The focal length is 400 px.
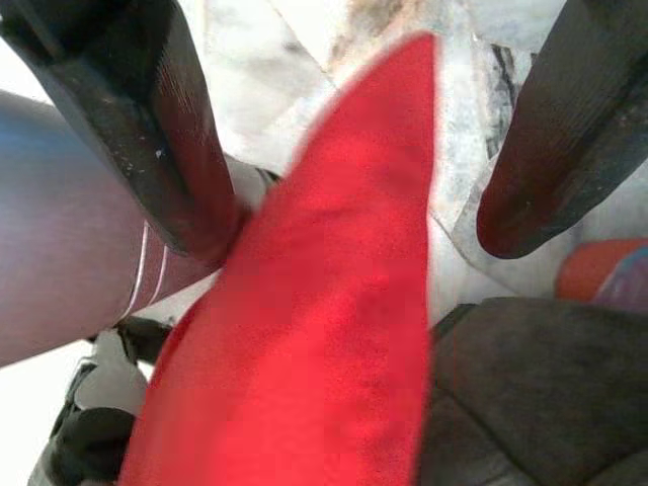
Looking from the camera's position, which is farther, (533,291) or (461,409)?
(533,291)

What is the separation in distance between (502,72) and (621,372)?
53.6 centimetres

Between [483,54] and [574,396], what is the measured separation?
57.0 centimetres

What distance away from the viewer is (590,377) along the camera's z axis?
0.401 m

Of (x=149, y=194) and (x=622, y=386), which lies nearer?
(x=149, y=194)

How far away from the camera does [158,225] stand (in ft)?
0.249

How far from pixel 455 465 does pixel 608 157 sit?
1.456 feet

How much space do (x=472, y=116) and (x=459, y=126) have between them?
29 millimetres

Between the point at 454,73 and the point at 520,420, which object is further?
the point at 454,73

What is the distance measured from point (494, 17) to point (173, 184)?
2.614ft

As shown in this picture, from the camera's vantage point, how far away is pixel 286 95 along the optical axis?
648mm

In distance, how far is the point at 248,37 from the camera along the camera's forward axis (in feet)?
2.061

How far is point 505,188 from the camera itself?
0.086 metres

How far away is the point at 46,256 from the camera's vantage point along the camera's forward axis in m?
0.100

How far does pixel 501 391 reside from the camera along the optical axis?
0.473 m

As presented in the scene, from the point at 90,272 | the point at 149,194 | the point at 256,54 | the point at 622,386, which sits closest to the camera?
the point at 149,194

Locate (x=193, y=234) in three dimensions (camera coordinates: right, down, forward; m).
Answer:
(-0.027, -0.003, 0.083)

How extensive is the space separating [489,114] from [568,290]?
0.367 m

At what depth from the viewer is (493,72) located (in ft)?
2.290

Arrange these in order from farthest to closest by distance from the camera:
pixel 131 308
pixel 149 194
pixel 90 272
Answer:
pixel 131 308
pixel 90 272
pixel 149 194

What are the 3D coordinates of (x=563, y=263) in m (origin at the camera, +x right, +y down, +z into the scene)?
(0.471, 0.034, 0.787)

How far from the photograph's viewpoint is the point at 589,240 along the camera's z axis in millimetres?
799

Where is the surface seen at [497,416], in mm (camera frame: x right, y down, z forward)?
(192, 190, 443)
